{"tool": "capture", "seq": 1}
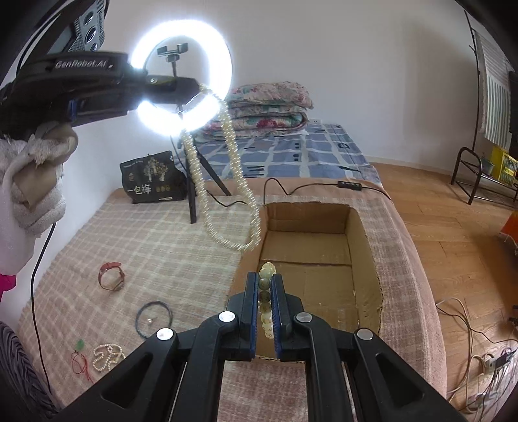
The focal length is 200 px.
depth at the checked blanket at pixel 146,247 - 40 cm
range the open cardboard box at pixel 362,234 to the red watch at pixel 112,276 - 50 cm
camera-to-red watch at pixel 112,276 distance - 34 cm
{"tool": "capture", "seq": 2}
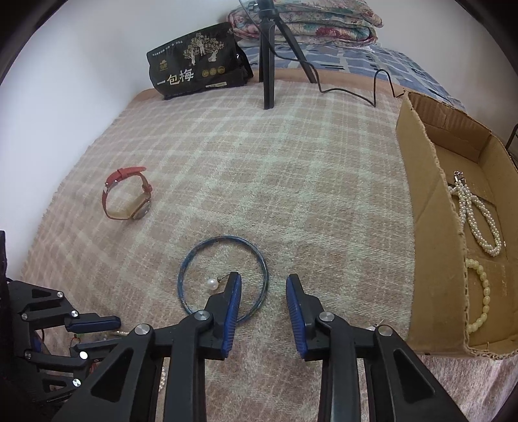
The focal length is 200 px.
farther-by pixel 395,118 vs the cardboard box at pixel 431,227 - 12 cm
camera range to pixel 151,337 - 6 cm
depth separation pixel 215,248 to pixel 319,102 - 9 cm
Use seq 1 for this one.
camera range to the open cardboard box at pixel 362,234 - 28 cm
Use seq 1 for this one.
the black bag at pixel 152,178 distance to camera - 53 cm
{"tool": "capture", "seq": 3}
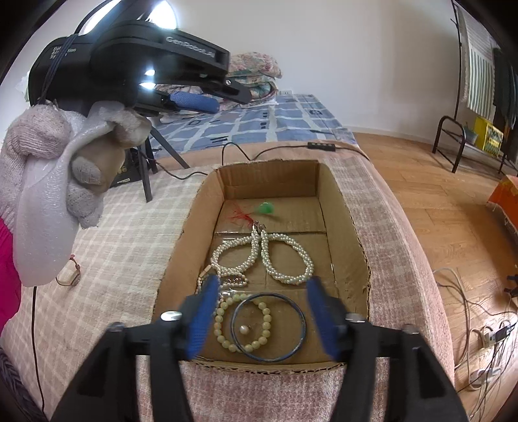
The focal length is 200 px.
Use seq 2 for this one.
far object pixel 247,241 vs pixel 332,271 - pixel 247,241
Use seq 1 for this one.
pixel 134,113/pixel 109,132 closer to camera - pixel 109,132
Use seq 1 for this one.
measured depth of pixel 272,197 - 50 cm
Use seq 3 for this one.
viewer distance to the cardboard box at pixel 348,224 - 19 cm
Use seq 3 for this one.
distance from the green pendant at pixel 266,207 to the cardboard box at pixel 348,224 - 13 cm
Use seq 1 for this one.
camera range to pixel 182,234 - 43 cm
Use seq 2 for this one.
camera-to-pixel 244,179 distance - 19 cm
